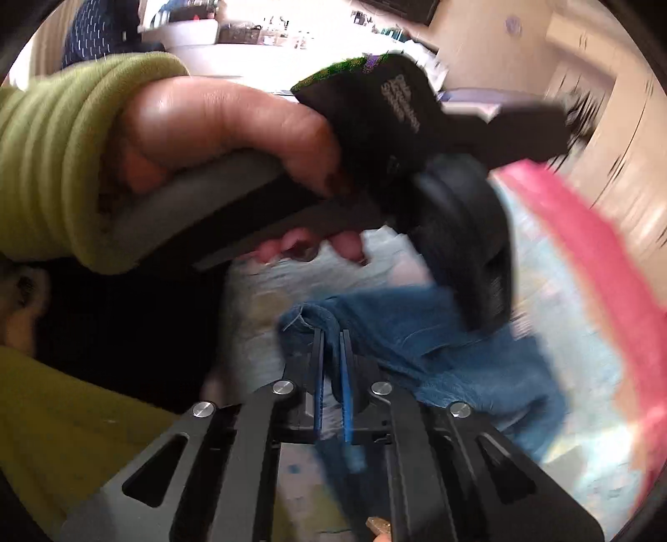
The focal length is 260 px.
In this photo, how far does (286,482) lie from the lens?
0.112 m

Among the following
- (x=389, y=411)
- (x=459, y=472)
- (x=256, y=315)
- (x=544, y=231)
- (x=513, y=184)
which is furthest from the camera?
(x=513, y=184)

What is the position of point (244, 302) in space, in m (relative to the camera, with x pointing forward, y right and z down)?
(0.179, -0.063, 0.020)

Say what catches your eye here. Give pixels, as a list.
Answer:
- pants [437,346]

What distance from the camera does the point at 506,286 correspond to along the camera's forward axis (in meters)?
0.077

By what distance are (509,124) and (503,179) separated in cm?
79.9

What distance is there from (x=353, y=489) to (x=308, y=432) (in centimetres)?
8.2

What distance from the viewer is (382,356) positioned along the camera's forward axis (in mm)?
133

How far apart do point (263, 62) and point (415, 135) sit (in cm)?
144.7

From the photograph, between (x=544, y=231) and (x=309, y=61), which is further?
(x=309, y=61)

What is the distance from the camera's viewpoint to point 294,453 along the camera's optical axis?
0.399 ft

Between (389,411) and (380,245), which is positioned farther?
(380,245)

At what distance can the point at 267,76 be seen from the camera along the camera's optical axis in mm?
1025

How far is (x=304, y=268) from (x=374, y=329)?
79 millimetres

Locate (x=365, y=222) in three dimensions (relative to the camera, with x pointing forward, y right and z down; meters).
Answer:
(0.096, 0.013, -0.020)

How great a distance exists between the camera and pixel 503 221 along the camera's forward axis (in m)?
0.061

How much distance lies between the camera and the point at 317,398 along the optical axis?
0.077m

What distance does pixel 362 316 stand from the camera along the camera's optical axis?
144 millimetres
